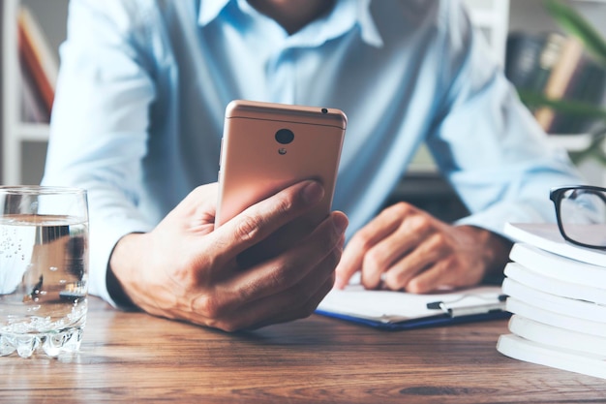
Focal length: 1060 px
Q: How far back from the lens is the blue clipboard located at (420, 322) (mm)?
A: 793 millimetres
